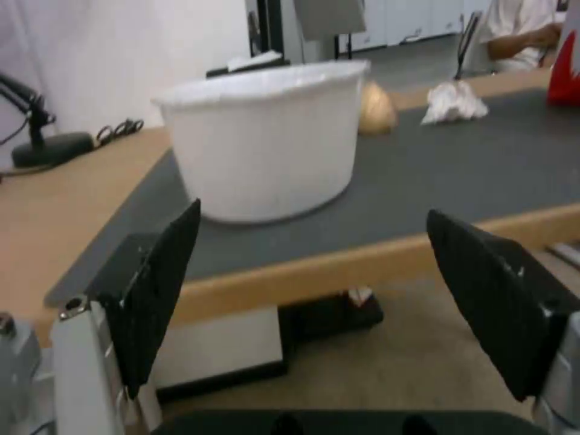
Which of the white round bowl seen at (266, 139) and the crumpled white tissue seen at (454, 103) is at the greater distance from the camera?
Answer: crumpled white tissue
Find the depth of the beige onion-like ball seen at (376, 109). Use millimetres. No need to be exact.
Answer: 454
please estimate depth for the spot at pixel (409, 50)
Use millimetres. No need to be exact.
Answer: 3004
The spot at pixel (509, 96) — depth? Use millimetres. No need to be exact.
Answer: 595
